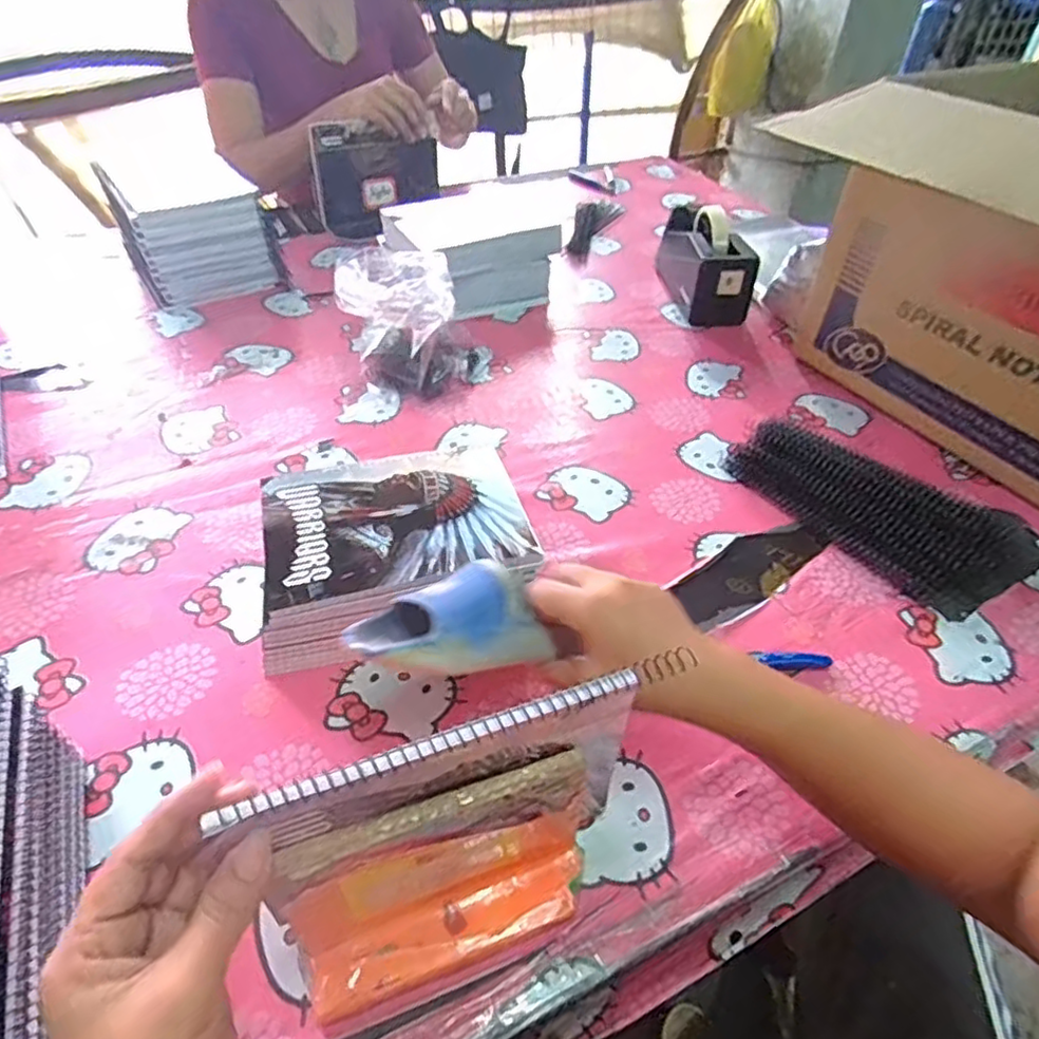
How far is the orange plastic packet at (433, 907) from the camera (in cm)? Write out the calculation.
Endpoints: (302, 964), (577, 844)
Real size ≈ 16.8 cm
Size in pixels = √((577 − 302)² + (964 − 844)²) = 300 px
Focal length ≈ 680 px
Depth = focal length × real size / size in pixels = 680 × 16.8 / 300 = 38.1 cm
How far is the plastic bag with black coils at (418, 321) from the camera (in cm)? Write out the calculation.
Endpoints: (378, 246), (434, 396)
Real size ≈ 17.7 cm
Size in pixels = √((434 − 378)² + (396 − 246)²) = 160 px
Depth = focal length × real size / size in pixels = 680 × 17.7 / 160 = 75.2 cm
